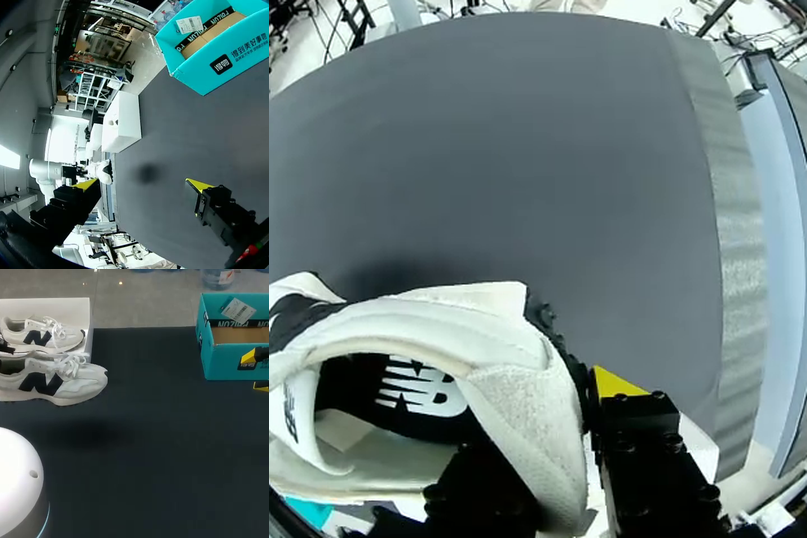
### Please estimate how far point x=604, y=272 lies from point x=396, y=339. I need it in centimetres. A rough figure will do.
about 30 cm

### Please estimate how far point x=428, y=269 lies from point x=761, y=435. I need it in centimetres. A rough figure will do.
about 101 cm

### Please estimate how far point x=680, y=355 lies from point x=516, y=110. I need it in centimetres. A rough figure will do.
about 42 cm

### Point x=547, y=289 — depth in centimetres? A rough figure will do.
about 34 cm

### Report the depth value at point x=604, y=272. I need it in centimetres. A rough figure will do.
about 34 cm

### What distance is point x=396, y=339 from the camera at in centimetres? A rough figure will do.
about 7 cm

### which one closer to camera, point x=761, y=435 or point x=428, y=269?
point x=428, y=269

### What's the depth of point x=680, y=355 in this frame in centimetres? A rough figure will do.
about 35 cm

